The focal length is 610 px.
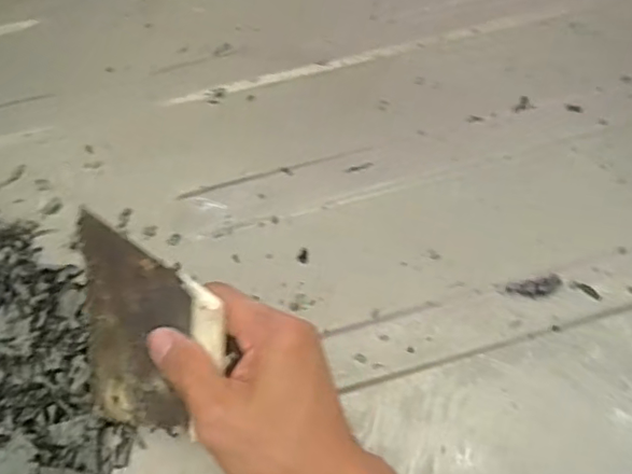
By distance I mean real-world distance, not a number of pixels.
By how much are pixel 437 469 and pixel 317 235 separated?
0.198 meters

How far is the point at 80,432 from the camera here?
418 millimetres

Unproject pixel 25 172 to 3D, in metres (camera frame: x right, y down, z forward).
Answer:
(-0.262, -0.058, 0.541)

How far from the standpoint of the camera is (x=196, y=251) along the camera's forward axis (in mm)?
499

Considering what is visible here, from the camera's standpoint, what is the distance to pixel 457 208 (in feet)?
1.688

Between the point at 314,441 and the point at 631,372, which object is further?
the point at 631,372

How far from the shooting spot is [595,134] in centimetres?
54.8

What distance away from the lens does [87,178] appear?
1.761ft

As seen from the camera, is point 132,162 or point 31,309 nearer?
point 31,309

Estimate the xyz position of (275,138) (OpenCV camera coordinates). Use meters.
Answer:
(-0.037, -0.089, 0.551)

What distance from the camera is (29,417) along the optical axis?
16.60 inches

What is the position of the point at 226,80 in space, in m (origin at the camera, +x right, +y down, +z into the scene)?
(-0.087, -0.153, 0.592)

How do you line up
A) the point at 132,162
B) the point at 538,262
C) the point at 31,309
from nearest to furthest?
the point at 31,309
the point at 538,262
the point at 132,162

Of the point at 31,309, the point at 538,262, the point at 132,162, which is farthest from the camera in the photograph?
the point at 132,162

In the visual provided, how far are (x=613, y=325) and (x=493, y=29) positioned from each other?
316 millimetres

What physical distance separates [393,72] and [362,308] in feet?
0.802

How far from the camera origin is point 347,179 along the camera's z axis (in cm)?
52.7

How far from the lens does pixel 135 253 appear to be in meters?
0.323

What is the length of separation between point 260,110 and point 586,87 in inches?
11.97

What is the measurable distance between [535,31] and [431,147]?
18.2cm

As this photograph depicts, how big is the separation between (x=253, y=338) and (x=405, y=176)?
272 millimetres

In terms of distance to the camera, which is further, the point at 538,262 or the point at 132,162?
the point at 132,162

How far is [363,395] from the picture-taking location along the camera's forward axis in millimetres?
445
